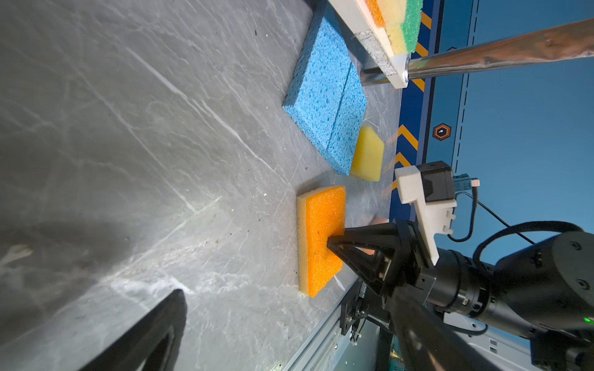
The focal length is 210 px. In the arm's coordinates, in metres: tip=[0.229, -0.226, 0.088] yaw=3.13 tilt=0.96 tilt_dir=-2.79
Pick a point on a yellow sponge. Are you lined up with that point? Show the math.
Yellow sponge: at (366, 168)
Going straight down, the gripper lands at: (194, 251)
Offset right in the image ≈ 0.275 m
Offset up in the image ≈ 0.031 m
Image right, in the arm's axes = (cos(yaw), sin(yaw)) = (cos(3.13), sin(3.13)) = (-1.000, 0.012)
Image up, in the arm's axes = (-sin(yaw), cos(yaw)) = (-0.012, -1.000)
Move = offset right × image right + offset up × image up = 0.275 × (-1.000, 0.012) + 0.031 × (-0.012, -1.000) = (-0.275, -0.028) m
Goal = tip + move = (0.229, -0.226) + (-0.275, -0.028) = (-0.046, -0.254) m
Length of the move = √((-0.275)² + (-0.028)²) = 0.276 m
Lined up (within 0.02 m)? 0.276 ≥ 0.02, so no
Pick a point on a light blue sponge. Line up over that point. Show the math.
Light blue sponge: at (312, 101)
Going straight down, the gripper lands at: (194, 251)
Offset right in the image ≈ 0.119 m
Offset up in the image ≈ 0.105 m
Image right, in the arm's axes = (cos(yaw), sin(yaw)) = (cos(3.13), sin(3.13)) = (-1.000, 0.012)
Image up, in the arm's axes = (-sin(yaw), cos(yaw)) = (-0.012, -1.000)
Move = offset right × image right + offset up × image up = 0.119 × (-1.000, 0.012) + 0.105 × (-0.012, -1.000) = (-0.120, -0.104) m
Goal = tip + move = (0.229, -0.226) + (-0.120, -0.104) = (0.109, -0.330) m
Length of the move = √((-0.120)² + (-0.104)²) = 0.159 m
Lined up before the move (within 0.02 m)? 0.159 ≥ 0.02, so no
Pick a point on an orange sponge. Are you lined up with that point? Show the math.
Orange sponge: at (320, 204)
Going straight down, the gripper lands at: (194, 251)
Offset right in the image ≈ 0.136 m
Offset up in the image ≈ 0.005 m
Image right, in the arm's axes = (cos(yaw), sin(yaw)) = (cos(3.13), sin(3.13)) = (-1.000, 0.012)
Image up, in the arm's axes = (-sin(yaw), cos(yaw)) = (-0.012, -1.000)
Move = offset right × image right + offset up × image up = 0.136 × (-1.000, 0.012) + 0.005 × (-0.012, -1.000) = (-0.136, -0.003) m
Goal = tip + move = (0.229, -0.226) + (-0.136, -0.003) = (0.093, -0.229) m
Length of the move = √((-0.136)² + (-0.003)²) = 0.136 m
Lined up (within 0.02 m)? 0.136 ≥ 0.02, so no
